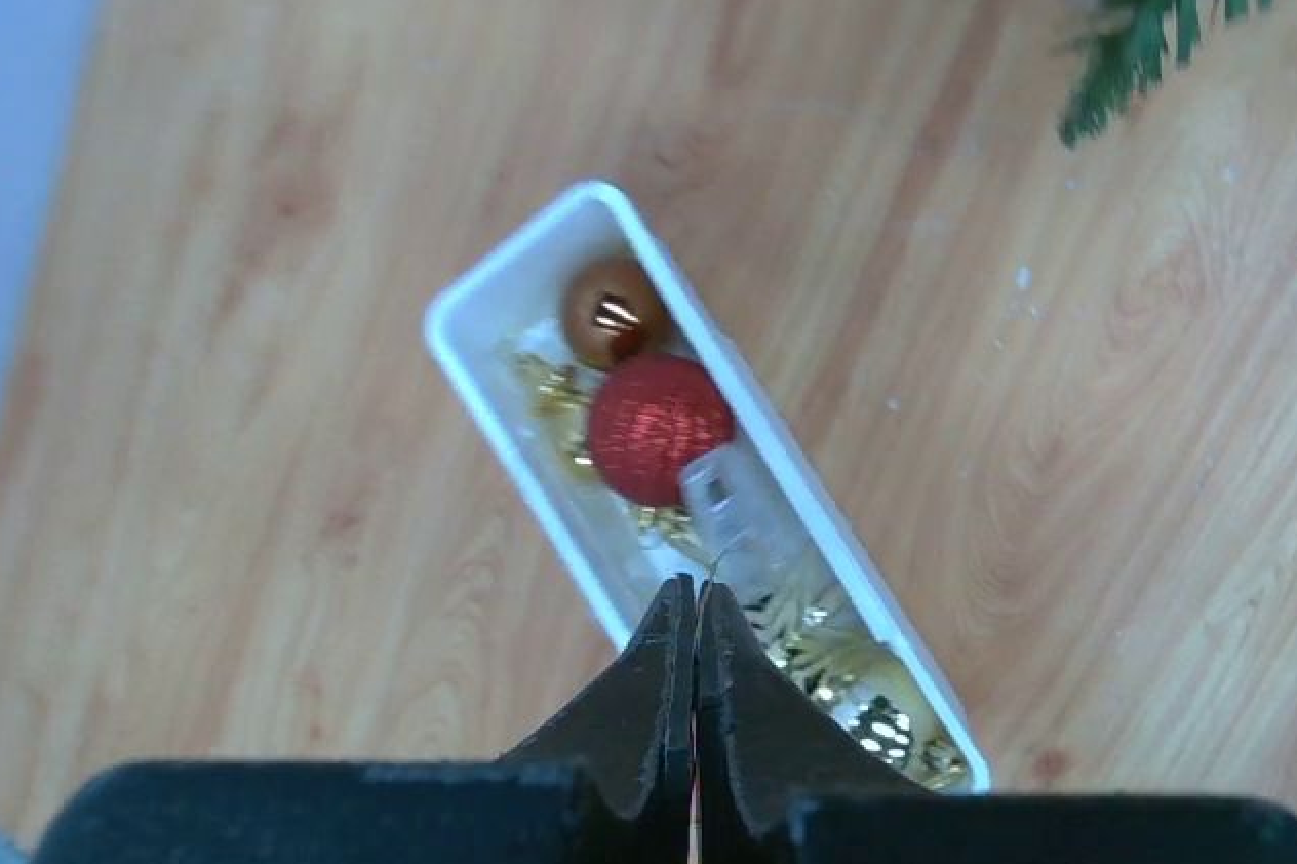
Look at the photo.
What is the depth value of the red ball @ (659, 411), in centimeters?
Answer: 32.1 centimeters
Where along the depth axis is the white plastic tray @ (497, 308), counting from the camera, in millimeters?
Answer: 364 millimeters
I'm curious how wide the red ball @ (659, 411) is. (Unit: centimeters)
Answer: 5.6 centimeters
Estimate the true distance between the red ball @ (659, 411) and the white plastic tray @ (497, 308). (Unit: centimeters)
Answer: 9.3 centimeters
